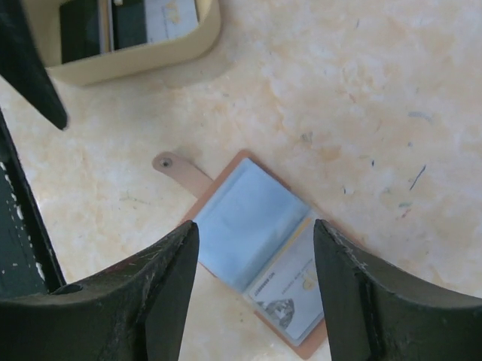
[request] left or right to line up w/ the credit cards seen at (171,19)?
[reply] left
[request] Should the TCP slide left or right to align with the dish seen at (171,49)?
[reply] left
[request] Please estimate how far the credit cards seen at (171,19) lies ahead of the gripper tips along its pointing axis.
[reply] about 24.9cm
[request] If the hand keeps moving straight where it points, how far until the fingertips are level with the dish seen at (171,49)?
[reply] about 20.1cm
